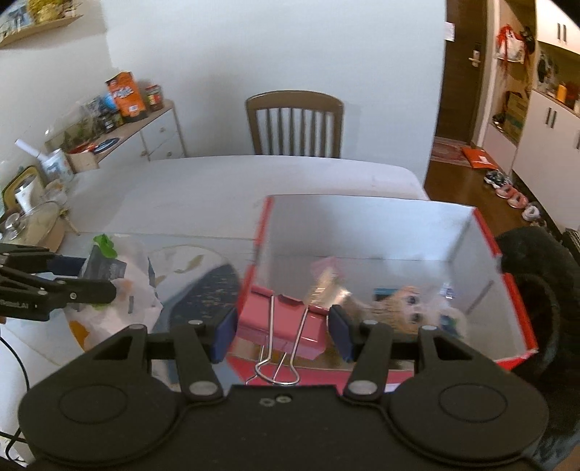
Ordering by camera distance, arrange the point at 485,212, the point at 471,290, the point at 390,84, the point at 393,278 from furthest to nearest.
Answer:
the point at 485,212, the point at 390,84, the point at 393,278, the point at 471,290

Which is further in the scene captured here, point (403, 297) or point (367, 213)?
point (367, 213)

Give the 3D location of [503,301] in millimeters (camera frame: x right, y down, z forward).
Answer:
(236, 58, 215)

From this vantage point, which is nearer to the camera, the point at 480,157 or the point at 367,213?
the point at 367,213

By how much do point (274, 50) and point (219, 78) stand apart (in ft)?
0.979

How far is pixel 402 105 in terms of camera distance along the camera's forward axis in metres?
1.031

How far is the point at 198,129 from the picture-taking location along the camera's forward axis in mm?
1288

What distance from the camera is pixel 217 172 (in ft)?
2.029

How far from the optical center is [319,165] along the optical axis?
600 mm

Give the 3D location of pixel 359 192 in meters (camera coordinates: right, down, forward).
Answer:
(0.150, -0.110, 0.517)

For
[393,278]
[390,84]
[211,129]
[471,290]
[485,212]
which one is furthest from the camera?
[485,212]

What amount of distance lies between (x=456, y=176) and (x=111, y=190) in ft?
8.080

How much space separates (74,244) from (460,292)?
750 millimetres

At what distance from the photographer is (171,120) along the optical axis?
3.923ft

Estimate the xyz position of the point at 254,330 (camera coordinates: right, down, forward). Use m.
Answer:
(-0.014, 0.040, 0.124)

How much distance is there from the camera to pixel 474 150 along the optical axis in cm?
220.3

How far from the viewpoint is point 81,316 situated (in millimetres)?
138

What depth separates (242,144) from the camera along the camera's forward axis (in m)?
1.319

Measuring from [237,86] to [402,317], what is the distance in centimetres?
123.0

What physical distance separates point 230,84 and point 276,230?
1.061 m

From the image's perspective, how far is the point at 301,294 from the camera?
1.167ft

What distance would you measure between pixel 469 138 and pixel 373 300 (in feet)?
10.106

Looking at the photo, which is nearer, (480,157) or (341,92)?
(341,92)
